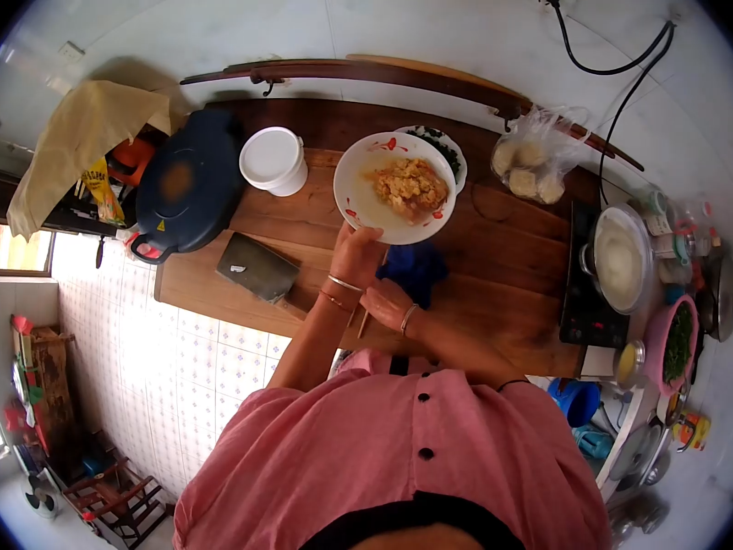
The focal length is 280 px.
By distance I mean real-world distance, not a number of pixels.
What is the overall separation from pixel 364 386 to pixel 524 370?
488 millimetres

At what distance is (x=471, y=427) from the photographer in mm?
223

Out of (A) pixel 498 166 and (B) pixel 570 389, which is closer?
(A) pixel 498 166

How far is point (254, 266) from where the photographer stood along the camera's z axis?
60.2 cm

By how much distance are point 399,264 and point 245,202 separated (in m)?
0.389

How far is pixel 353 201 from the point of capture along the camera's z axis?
1.419 feet

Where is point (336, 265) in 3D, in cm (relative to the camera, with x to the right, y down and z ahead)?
(-4.2, -1.3, 39.6)

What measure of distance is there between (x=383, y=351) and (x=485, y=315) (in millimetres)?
244

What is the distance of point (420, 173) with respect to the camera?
41.3cm

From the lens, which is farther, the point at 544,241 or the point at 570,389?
the point at 570,389

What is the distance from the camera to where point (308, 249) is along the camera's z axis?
0.611m

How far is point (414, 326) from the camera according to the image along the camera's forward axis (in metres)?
0.470

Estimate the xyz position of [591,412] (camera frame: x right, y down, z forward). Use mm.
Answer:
(1506, 904, 1267)

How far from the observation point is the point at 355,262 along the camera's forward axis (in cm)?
38.8

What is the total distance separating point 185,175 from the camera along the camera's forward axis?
1.722 feet

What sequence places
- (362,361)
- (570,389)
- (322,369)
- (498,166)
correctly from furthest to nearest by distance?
(570,389), (498,166), (362,361), (322,369)

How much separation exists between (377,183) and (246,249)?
353 millimetres

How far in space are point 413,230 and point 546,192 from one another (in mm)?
407

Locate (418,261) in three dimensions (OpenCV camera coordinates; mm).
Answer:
(104, -27, 563)

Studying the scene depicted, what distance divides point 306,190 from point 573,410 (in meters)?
1.765

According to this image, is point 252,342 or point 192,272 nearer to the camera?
point 192,272

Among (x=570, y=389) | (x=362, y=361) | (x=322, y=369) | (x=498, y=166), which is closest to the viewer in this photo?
(x=322, y=369)

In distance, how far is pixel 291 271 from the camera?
59.9 centimetres
